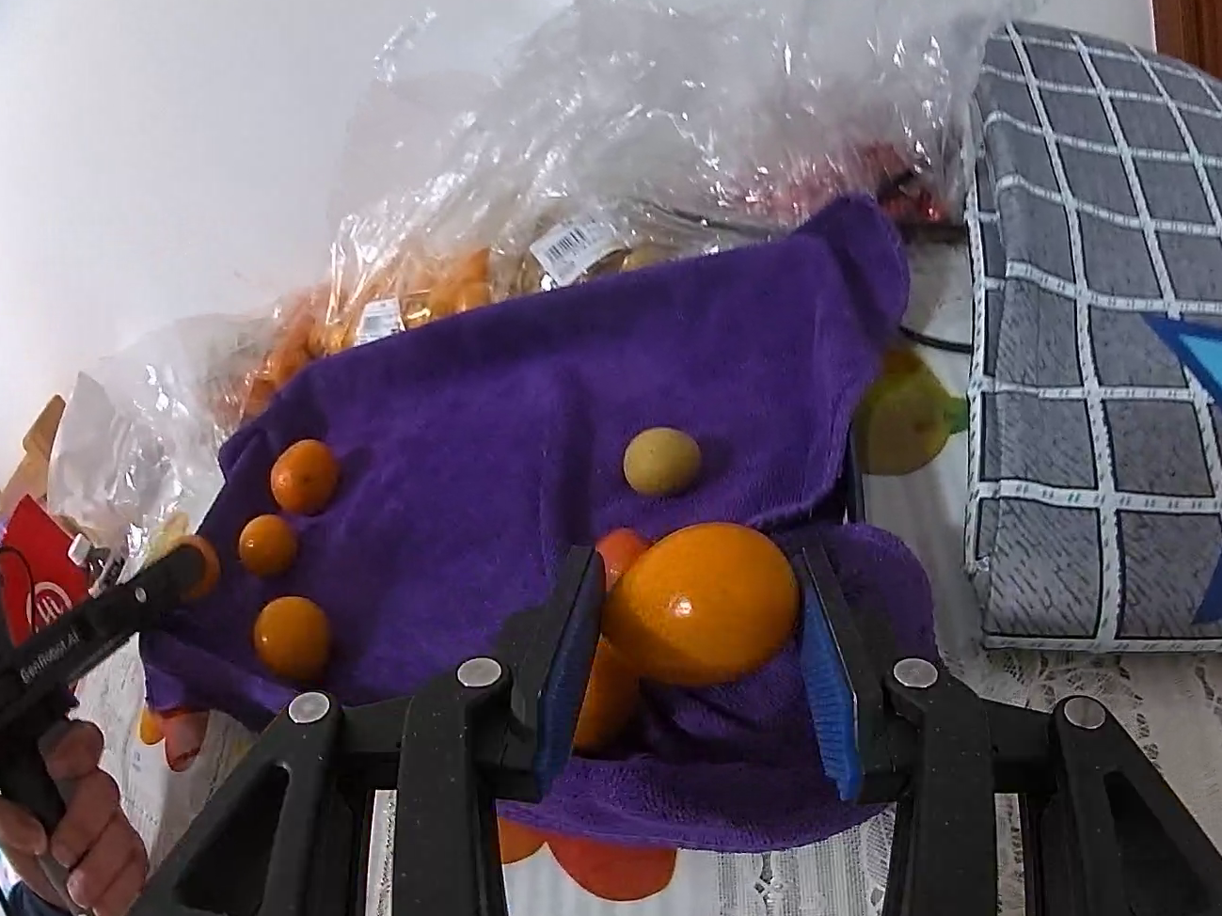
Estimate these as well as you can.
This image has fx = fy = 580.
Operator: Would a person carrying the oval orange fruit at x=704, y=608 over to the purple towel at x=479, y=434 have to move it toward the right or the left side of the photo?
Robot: left
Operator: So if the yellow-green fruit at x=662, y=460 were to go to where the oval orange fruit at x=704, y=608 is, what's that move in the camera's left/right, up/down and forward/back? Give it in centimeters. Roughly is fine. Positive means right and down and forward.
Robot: +1, +2, -9
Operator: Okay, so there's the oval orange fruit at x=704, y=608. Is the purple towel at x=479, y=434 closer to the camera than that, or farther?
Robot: farther
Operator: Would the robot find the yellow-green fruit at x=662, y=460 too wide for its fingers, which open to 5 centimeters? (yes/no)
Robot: No.
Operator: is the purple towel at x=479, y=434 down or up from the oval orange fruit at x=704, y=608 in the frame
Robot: up
